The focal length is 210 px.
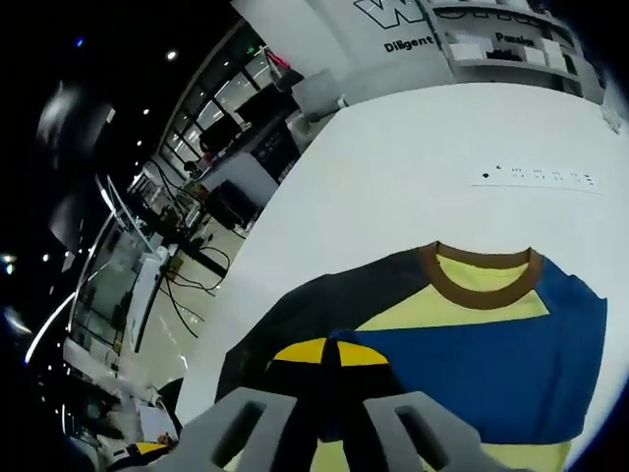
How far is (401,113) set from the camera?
1.579 ft

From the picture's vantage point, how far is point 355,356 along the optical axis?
9.2 centimetres

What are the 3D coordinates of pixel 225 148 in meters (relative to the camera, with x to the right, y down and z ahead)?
(-1.237, -1.200, 2.156)

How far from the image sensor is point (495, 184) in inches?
8.41

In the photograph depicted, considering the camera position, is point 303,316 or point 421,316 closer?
point 421,316

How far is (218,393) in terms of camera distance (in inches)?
9.21

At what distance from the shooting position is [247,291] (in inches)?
13.82

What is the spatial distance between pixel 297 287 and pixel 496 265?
0.255m

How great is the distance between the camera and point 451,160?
11.15 inches

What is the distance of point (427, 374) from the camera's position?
135 millimetres

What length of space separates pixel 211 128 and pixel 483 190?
2.698 meters

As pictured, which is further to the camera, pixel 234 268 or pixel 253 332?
pixel 234 268

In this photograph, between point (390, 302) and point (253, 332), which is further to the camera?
point (253, 332)

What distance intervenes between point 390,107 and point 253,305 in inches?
26.91

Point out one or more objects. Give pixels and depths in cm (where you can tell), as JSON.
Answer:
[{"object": "power strip", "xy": [537, 179]}, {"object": "brown collar", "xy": [482, 280], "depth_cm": 16.5}]

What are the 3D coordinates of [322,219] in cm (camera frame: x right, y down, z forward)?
(-0.4, -4.5, 35.9)

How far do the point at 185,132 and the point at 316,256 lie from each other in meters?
5.418

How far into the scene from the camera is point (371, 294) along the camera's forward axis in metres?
0.226
